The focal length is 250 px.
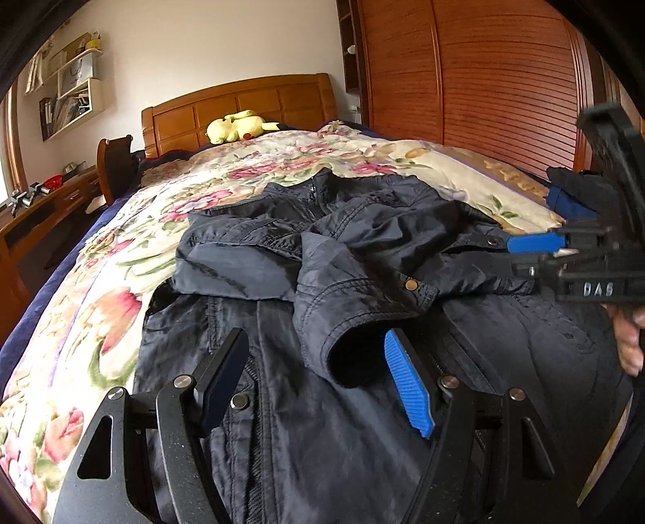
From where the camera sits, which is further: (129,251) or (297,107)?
(297,107)

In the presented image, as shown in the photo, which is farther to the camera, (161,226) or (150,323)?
(161,226)

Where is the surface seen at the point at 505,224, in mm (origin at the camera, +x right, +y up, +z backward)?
(358, 85, -362)

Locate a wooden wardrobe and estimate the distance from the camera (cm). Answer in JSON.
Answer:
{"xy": [484, 89], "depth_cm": 58.1}

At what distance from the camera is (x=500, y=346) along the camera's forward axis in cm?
15.7

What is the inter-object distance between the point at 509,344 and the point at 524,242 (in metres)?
0.086

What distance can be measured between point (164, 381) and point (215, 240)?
21.1cm

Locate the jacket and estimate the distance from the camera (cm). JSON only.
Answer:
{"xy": [363, 282], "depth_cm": 19.0}

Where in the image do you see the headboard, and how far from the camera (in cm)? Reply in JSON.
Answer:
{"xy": [242, 105], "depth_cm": 137.3}

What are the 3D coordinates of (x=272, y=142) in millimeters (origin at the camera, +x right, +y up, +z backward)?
(-239, 701, -1225)

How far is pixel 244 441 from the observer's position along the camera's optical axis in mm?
127

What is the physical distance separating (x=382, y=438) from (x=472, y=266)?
0.188 m

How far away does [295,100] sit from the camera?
4.791ft

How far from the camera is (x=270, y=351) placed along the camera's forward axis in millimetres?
192

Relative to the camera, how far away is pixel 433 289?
0.213 meters

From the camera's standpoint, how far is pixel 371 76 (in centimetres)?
118.9

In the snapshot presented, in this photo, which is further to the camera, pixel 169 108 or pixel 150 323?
pixel 169 108

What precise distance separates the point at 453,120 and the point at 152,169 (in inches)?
62.03

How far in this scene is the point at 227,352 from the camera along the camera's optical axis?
8.8cm

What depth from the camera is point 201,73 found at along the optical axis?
119.2 centimetres

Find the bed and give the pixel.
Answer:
(101,306)
